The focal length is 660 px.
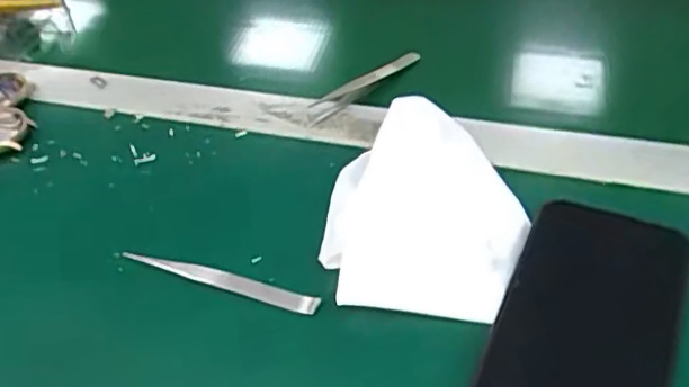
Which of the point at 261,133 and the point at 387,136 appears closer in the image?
the point at 387,136

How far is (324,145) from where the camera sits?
16.72 inches

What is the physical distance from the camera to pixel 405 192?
0.37 metres

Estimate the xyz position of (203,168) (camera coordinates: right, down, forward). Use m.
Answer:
(-0.091, -0.016, 0.427)

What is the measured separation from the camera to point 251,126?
17.38 inches

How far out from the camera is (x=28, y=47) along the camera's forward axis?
565 mm

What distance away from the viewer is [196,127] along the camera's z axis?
1.456 ft

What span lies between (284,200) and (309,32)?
1363 mm

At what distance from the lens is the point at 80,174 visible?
43.0cm

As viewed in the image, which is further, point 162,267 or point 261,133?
point 261,133

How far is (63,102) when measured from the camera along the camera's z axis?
0.50m

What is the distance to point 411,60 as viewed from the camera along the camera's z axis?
483mm

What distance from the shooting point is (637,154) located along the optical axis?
15.20 inches

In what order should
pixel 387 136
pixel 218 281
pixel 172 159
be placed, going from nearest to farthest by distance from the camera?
pixel 218 281
pixel 387 136
pixel 172 159

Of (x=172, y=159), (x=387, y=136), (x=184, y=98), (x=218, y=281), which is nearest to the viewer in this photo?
(x=218, y=281)

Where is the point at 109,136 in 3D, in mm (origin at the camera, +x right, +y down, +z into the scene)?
(-157, -38, 442)

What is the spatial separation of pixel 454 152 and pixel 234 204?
0.494 feet

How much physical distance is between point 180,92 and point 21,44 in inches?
6.89

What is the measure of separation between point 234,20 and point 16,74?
39.94 inches

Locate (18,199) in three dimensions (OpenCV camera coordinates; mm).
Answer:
(-205, 4, 416)

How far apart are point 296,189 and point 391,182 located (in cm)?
8.7

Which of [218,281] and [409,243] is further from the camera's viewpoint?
[409,243]

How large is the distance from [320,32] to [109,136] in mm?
1373
